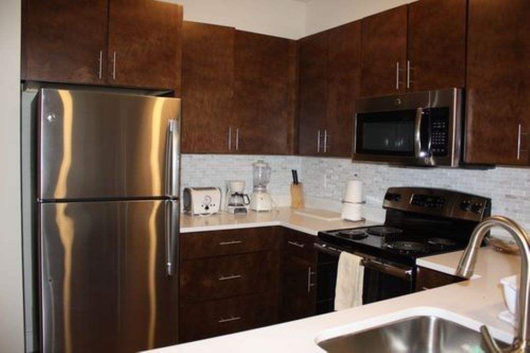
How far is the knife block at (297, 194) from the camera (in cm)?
385.4
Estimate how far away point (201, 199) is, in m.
3.332
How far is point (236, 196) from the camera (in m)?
3.525
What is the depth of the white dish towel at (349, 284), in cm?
252.0
